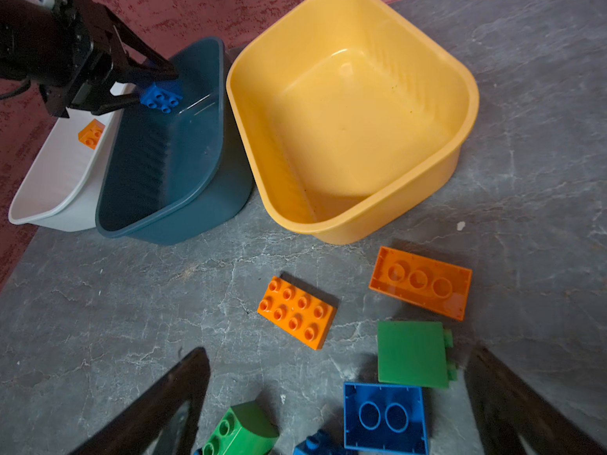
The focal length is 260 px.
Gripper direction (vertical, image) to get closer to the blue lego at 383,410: down.
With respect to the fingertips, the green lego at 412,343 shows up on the right side of the frame.
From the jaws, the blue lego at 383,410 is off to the right as seen in the photo.
